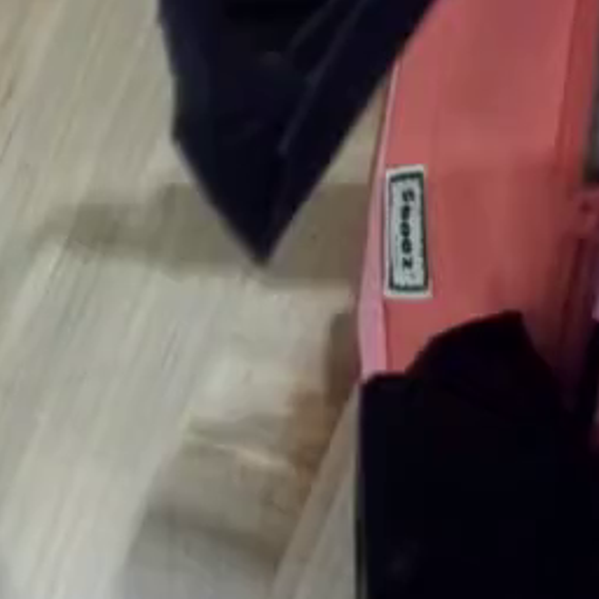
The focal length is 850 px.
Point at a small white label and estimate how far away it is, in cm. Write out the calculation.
Location: (408, 265)
Opposite edges: (407, 167), (407, 298)
Apparent span = 298 - 167 = 131 px
Real span ≈ 3.2 cm
Depth = focal length * real span / apparent span = 850 * 3.2 / 131 = 20.8 cm
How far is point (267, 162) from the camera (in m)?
0.115
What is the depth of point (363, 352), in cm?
26.5
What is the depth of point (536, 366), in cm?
16.6
